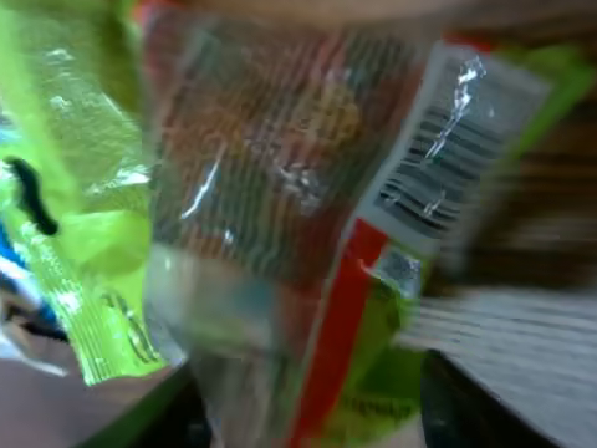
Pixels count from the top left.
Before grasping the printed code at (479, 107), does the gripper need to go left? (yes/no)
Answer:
no
